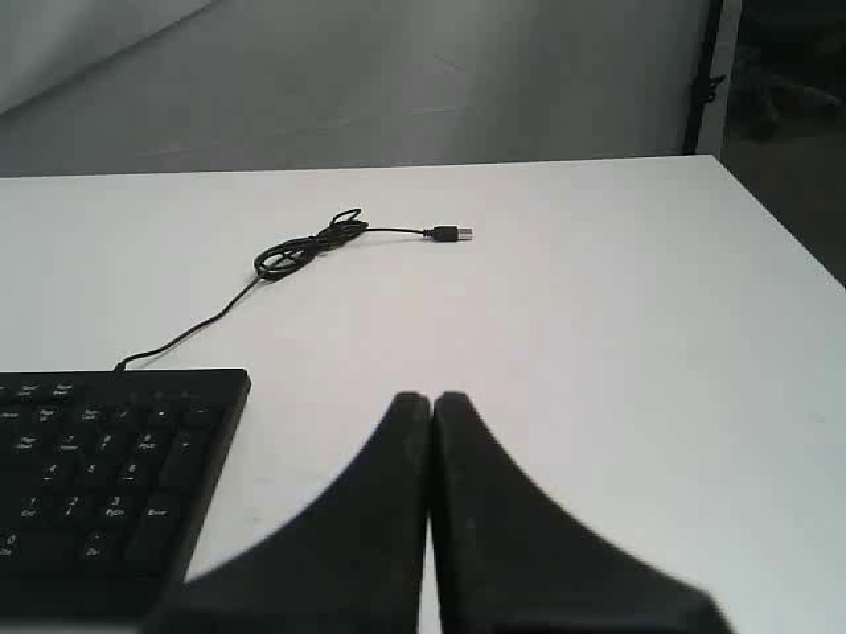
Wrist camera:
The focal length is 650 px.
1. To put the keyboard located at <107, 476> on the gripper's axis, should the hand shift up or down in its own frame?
Down.
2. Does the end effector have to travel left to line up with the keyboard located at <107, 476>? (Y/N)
Y.
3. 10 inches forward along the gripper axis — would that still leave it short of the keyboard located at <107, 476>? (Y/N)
N.
